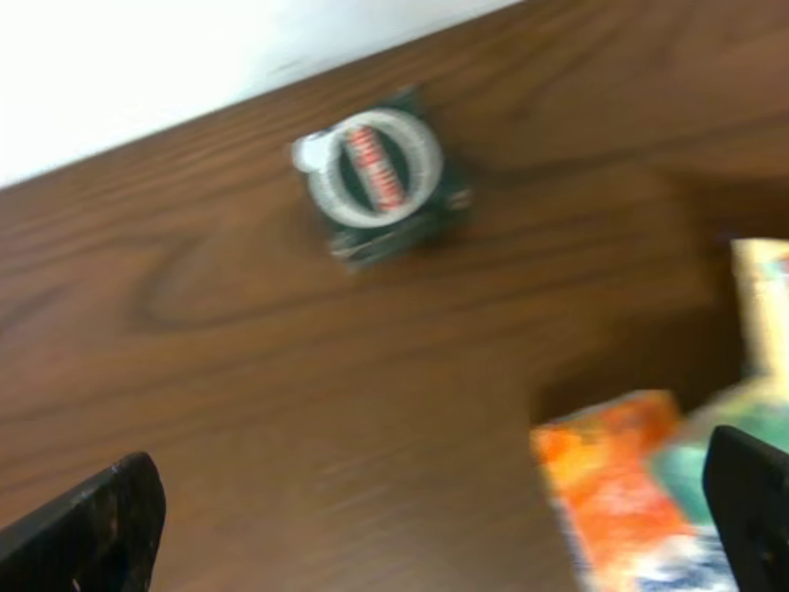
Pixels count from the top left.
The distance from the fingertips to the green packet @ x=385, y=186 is 17 cm.
